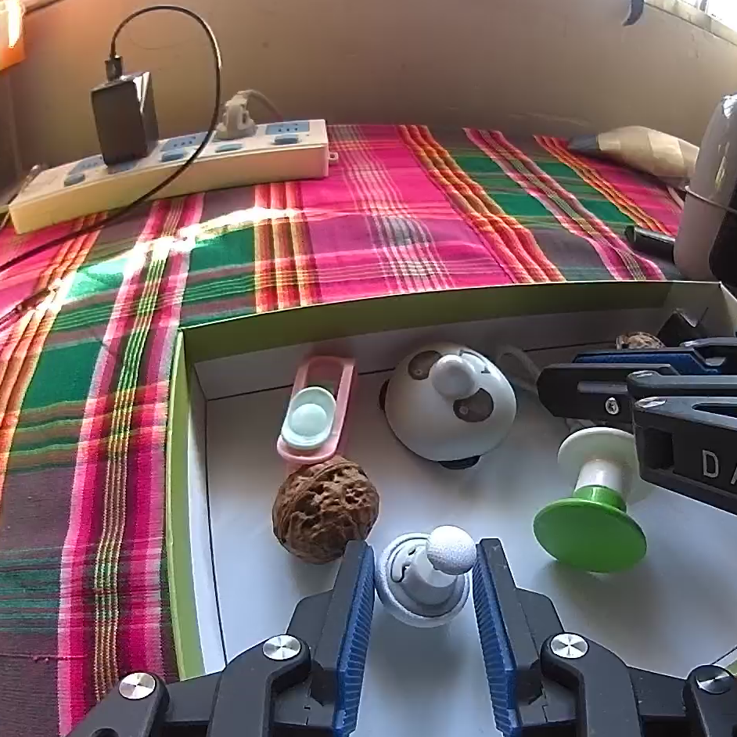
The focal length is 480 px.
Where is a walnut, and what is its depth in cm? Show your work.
Position in the image: (323, 505)
Endpoints: (279, 542), (367, 476)
Size in the image = sqrt((367 - 279)**2 + (542 - 476)**2) = 110 px
Real size ~ 2.9 cm
Distance = focal length * real size / size in the image = 480 * 2.9 / 110 = 12.7 cm
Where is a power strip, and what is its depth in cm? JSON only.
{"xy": [284, 152], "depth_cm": 27.6}
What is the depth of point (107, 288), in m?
0.206
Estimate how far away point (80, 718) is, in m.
0.093
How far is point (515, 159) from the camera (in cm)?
36.4
